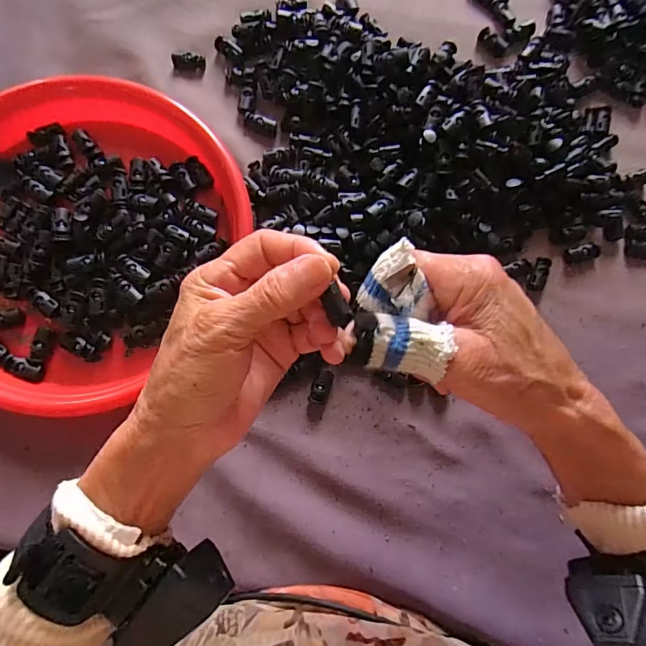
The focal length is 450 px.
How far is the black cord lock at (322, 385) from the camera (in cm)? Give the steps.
Edge pixels: (328, 367), (315, 403)
Physical span ~ 3.0 cm
Span in pixels = sqrt((328 - 315)**2 + (403 - 367)**2) = 38 px
Depth = focal length * physical span / span in pixels = 450 * 3.0 / 38 = 35.5 cm
